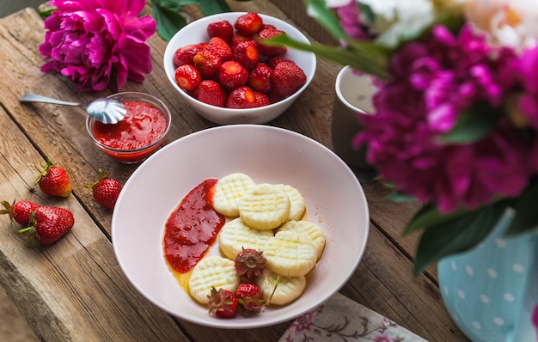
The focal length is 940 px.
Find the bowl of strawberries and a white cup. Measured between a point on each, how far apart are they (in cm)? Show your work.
Bowl of strawberries: at (237, 67), depth ≈ 92.2 cm
White cup: at (350, 113), depth ≈ 85.3 cm
Gap in the image plane ≈ 11.5 cm
Depth gap = 92.2 - 85.3 = 6.9 cm
Straight-line distance = √(gap in the image plane² + depth gap²) = √(11.5² + 6.9²) = 13.4 cm
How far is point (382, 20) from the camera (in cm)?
60.3
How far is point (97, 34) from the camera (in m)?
0.934
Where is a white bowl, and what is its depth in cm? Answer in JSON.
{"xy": [261, 166], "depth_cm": 89.7}
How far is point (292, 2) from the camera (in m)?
1.037
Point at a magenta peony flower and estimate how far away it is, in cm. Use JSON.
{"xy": [437, 112], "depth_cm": 56.8}
